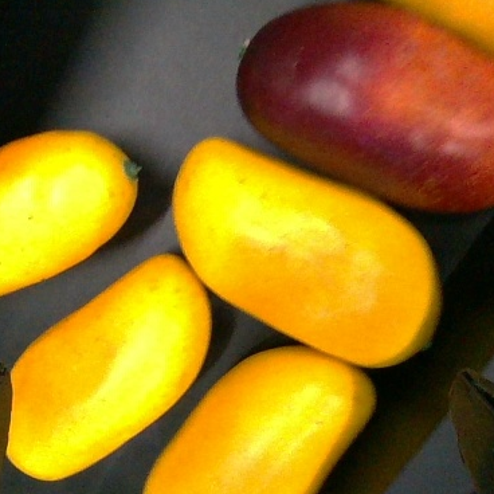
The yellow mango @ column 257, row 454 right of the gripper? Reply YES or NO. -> YES.
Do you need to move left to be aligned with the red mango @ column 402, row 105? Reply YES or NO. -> NO.
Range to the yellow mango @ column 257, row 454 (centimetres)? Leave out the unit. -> 21.8
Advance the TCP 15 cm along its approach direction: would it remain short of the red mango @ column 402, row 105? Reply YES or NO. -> NO.
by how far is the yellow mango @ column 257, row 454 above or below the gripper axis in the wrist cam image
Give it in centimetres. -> down 10.6
